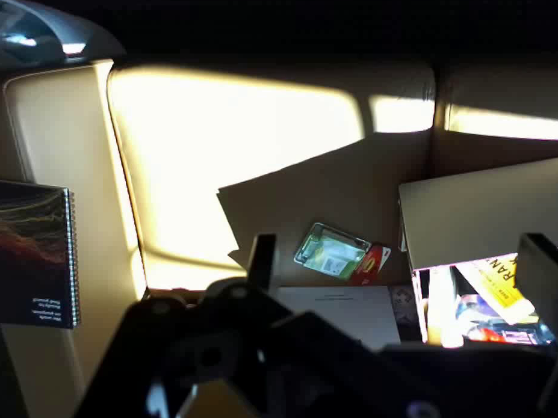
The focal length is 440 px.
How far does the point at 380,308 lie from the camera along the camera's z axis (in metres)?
0.872

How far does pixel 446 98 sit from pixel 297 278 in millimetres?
449

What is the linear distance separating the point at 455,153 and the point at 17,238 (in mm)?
708

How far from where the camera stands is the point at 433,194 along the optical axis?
0.751 m

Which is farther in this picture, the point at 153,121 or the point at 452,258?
the point at 153,121

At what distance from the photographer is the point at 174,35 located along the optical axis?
1198 millimetres

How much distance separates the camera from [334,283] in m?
0.910

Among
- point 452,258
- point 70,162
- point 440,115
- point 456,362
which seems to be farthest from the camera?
point 440,115

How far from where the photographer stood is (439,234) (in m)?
0.640

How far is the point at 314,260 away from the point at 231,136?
28.1 centimetres

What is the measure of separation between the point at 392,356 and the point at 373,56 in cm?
78.5

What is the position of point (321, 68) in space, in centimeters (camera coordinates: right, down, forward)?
(7.5, -24.7, 76.9)

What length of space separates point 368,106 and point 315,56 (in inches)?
5.72

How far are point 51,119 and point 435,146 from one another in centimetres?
62.6

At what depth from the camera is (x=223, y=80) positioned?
774 millimetres

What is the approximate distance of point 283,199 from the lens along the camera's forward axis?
817mm

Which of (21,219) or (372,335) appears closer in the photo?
(21,219)

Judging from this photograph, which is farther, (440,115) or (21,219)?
(440,115)

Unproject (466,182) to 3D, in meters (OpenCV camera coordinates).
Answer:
(0.331, -0.047, 0.756)

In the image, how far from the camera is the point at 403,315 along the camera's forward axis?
0.861m

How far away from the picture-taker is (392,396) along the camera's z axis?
7.0 centimetres

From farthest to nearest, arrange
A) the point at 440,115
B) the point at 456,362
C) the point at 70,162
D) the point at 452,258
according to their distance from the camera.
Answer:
the point at 440,115
the point at 70,162
the point at 452,258
the point at 456,362

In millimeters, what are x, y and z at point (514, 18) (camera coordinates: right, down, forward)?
(595, -482, 1067)
